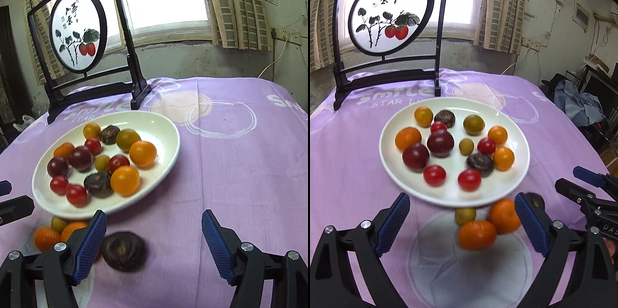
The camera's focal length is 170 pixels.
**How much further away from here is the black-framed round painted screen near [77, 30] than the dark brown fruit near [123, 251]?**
23.4 cm

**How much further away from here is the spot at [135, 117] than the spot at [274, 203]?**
18.7 cm

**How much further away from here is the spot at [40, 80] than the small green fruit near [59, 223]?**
78.8 cm

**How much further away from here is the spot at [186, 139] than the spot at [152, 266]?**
14.9 cm

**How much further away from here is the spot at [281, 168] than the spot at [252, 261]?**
14.1 cm

